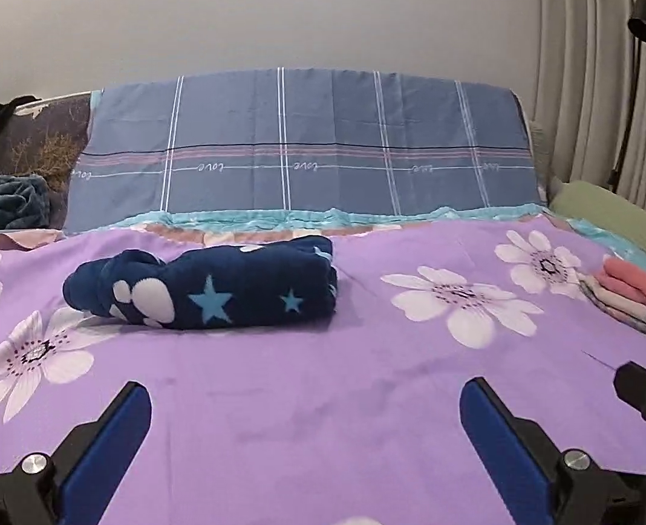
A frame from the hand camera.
Prompt: nearer the camera? the spot at pixel column 486, row 146 or the purple floral bedspread at pixel column 313, row 399
Response: the purple floral bedspread at pixel column 313, row 399

Prompt: nearer the camera? the spot at pixel column 330, row 129 or the spot at pixel column 350, row 475
Response: the spot at pixel column 350, row 475

Prompt: nearer the camera? the spot at pixel column 234, row 126 or the spot at pixel column 599, row 299
Response: the spot at pixel column 599, row 299

